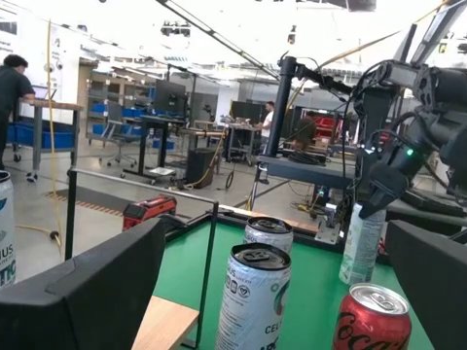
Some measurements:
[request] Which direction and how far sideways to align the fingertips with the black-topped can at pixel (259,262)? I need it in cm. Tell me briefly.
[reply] Just about 0.1 centimetres to the left.
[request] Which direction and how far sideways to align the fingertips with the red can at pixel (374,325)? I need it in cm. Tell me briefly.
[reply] Just about 10.1 centimetres to the right.
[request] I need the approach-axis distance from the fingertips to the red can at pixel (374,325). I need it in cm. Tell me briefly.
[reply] About 11.9 centimetres along the axis.
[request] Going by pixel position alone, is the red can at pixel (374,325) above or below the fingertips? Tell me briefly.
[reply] In the shot, the red can at pixel (374,325) is below the fingertips.
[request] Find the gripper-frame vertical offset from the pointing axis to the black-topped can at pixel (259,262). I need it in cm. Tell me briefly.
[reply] Move the gripper 10.1 centimetres down.
